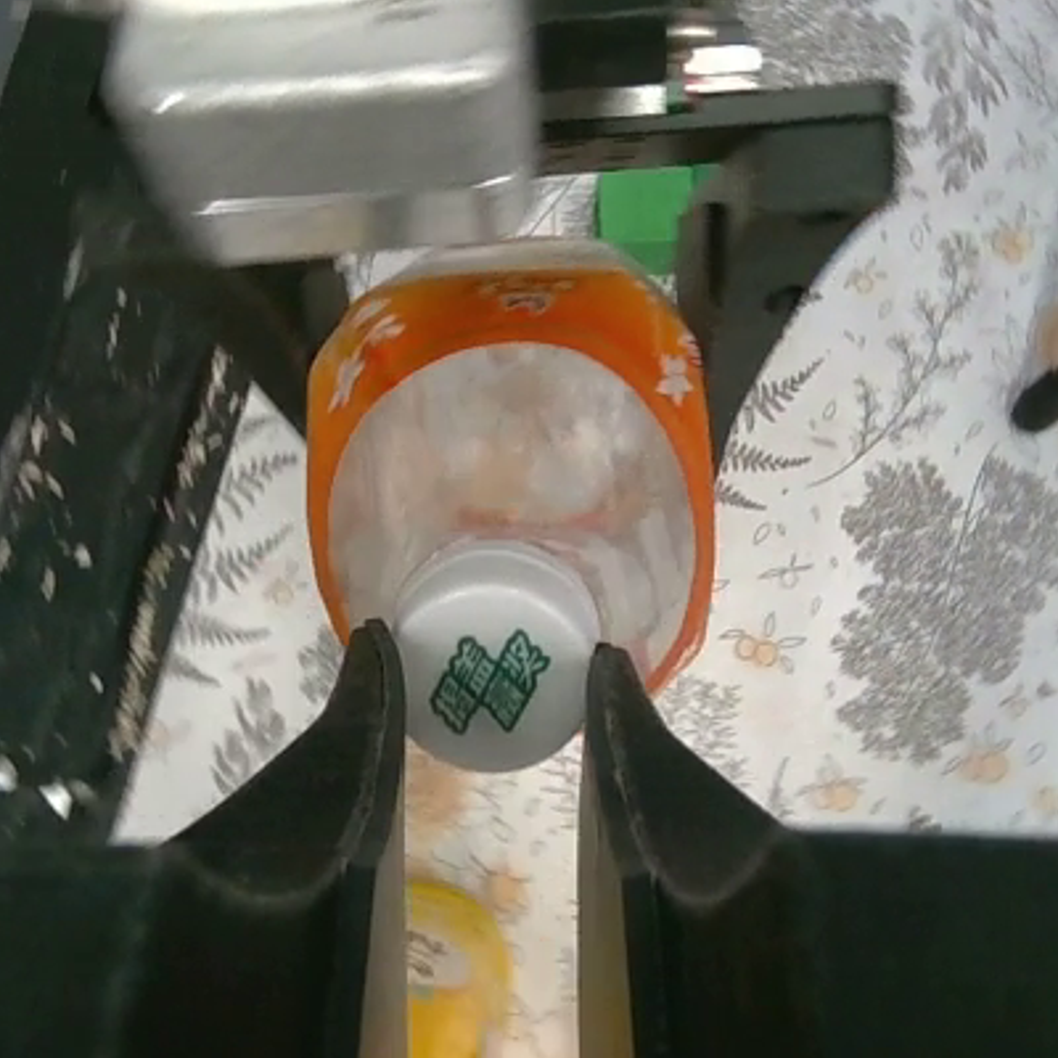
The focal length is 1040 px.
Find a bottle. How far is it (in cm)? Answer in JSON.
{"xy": [509, 458], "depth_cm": 17.7}
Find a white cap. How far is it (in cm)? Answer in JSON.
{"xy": [498, 622], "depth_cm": 13.9}
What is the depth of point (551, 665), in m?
0.14
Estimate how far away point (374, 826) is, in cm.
8.8
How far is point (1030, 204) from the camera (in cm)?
44.4
